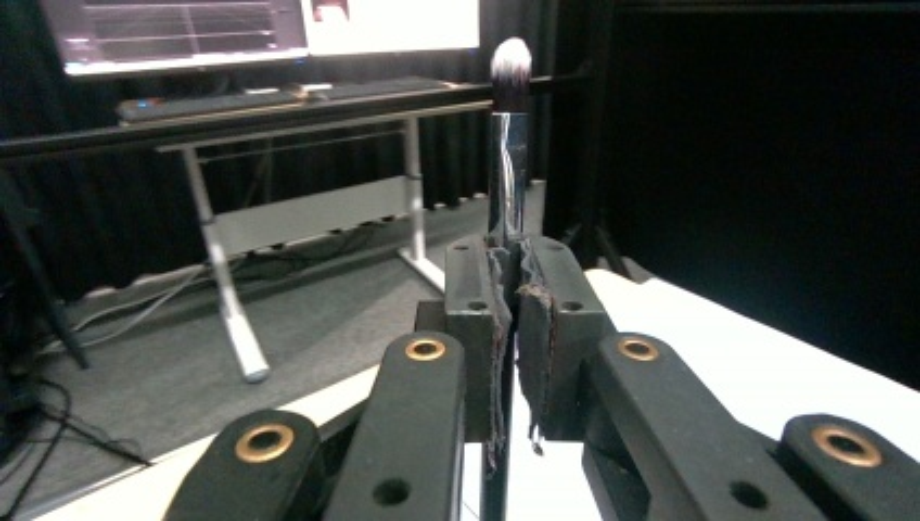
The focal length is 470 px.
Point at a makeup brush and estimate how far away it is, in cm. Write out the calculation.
Pixel: (513, 55)
Endpoints: (507, 246), (511, 40)
Span in pixels = √((511 - 507)² + (246 - 40)²) = 206 px
True span ≈ 4.3 cm
Distance from the camera = focal length · true span / span in pixels = 470 · 4.3 / 206 = 9.8 cm
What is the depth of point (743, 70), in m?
1.146
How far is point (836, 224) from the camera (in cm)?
104.8
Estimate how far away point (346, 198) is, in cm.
169.9
